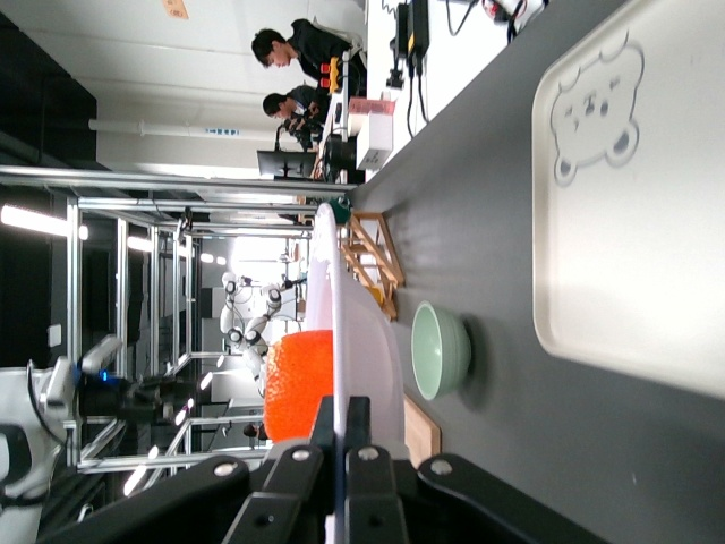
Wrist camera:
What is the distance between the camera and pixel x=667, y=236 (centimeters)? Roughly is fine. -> 29 cm, roughly.
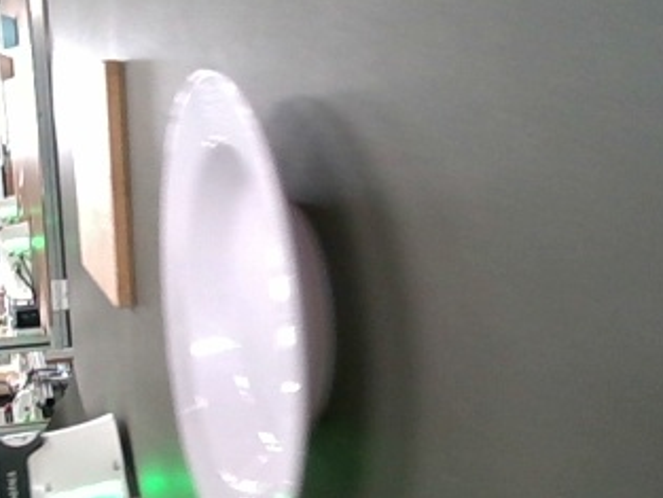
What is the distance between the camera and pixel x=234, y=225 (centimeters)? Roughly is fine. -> 40 cm, roughly.
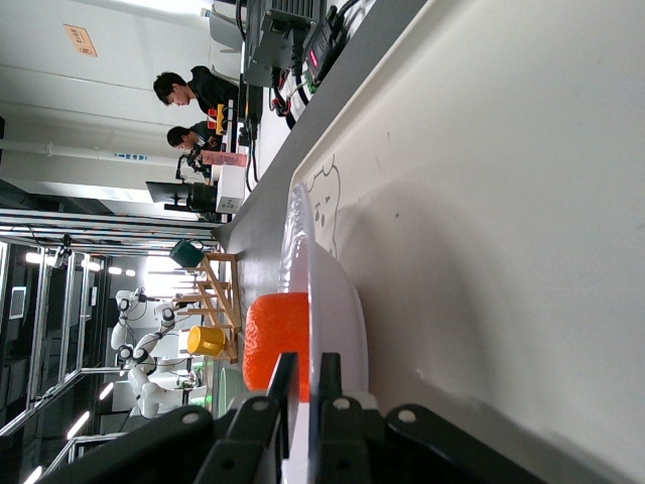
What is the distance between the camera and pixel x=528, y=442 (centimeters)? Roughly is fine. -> 12 cm, roughly.
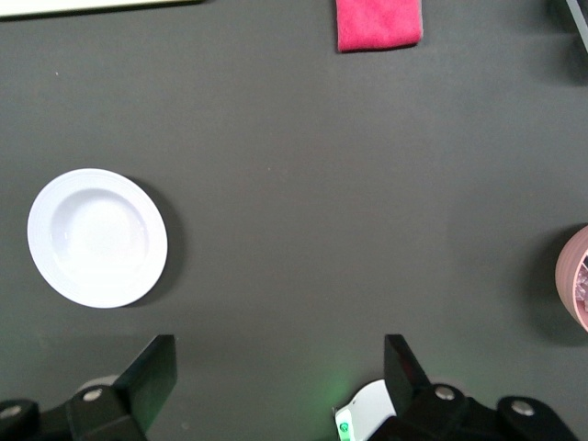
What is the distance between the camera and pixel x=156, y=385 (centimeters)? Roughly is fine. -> 13 cm, roughly.
